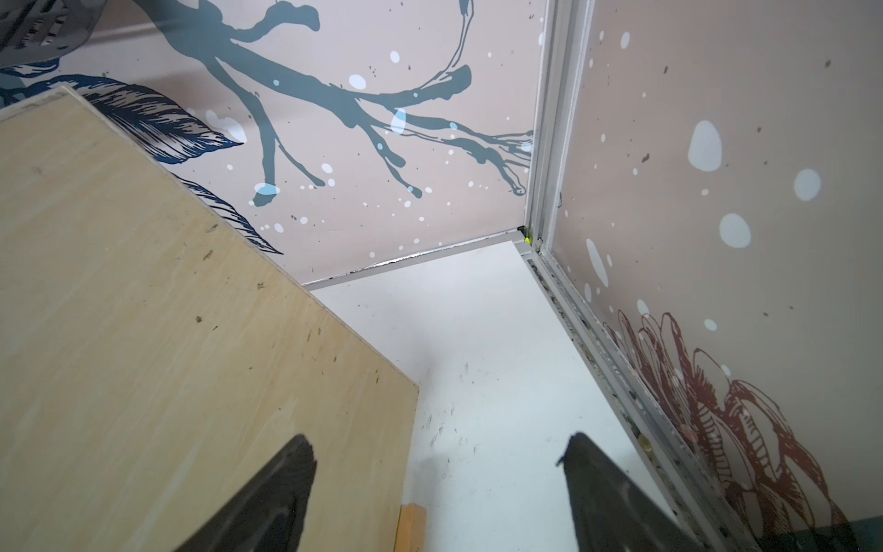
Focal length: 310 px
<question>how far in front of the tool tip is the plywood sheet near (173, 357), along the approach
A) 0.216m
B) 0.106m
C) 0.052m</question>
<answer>C</answer>
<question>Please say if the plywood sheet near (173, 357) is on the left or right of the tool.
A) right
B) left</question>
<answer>B</answer>
